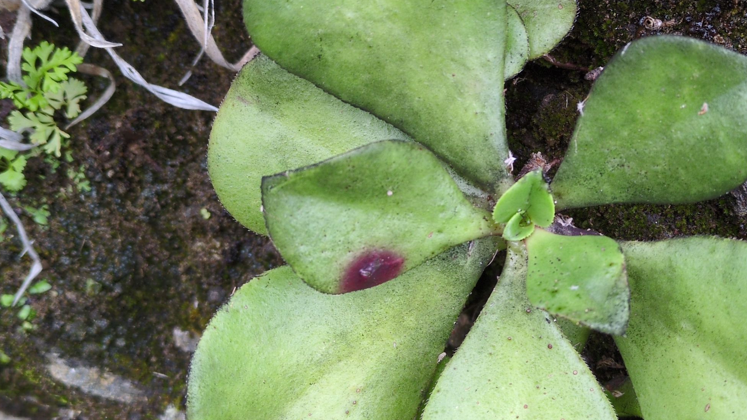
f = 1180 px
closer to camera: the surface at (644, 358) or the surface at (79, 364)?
surface at (644, 358)
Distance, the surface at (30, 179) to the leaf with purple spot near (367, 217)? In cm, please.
11.7
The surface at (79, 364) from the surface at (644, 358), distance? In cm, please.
15.8
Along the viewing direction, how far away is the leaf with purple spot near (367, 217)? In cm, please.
20.2
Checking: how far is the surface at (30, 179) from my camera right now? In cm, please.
27.9
